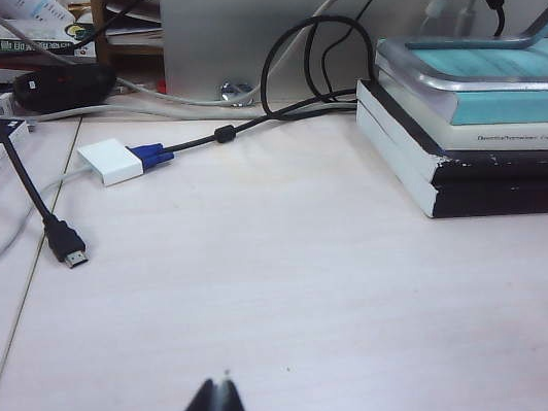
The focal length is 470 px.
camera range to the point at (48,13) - 56.0 cm
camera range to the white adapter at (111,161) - 41.7 cm
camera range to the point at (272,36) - 53.0 cm
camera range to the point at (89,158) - 41.9 cm
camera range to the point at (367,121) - 51.8 cm
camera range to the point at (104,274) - 32.2 cm
